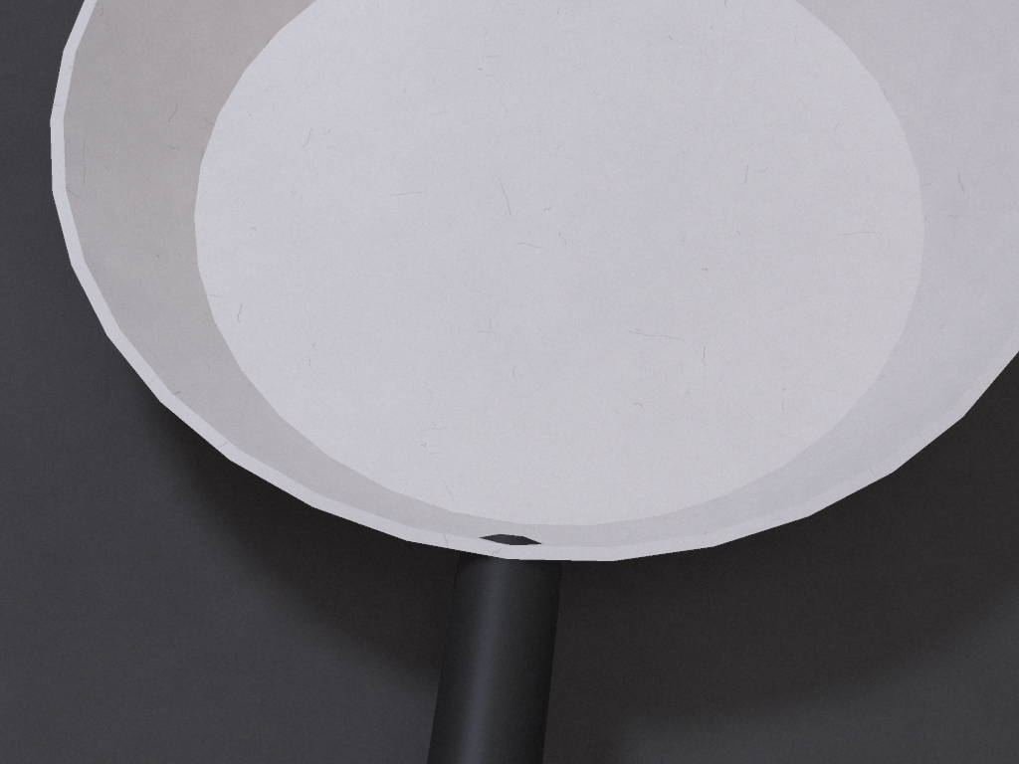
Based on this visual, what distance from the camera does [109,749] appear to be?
1.238 ft

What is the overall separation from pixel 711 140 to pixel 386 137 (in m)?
0.085

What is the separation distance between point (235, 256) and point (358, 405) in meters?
0.054

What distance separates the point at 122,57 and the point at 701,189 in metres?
0.149

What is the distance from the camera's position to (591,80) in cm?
46.4

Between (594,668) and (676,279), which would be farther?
(676,279)

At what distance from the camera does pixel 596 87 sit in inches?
18.21

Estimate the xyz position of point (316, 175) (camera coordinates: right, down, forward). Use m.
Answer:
(-0.050, -0.053, 0.448)

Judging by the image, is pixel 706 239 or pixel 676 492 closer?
pixel 676 492

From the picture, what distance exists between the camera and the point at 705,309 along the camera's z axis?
0.428 meters

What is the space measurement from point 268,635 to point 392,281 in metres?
0.095

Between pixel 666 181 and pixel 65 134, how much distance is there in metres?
0.150

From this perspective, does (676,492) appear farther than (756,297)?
No

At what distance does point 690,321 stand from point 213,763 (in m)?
0.154

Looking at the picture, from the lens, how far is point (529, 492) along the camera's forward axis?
0.403 metres

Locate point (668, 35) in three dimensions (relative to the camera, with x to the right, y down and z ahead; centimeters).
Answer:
(4.3, -9.4, 47.1)

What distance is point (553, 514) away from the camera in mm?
401

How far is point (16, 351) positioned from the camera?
427 millimetres

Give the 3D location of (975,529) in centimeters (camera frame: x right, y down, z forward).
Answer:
(10.8, 3.4, 40.3)

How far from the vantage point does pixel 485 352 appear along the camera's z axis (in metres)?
0.422

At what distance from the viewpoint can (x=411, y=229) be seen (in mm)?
440
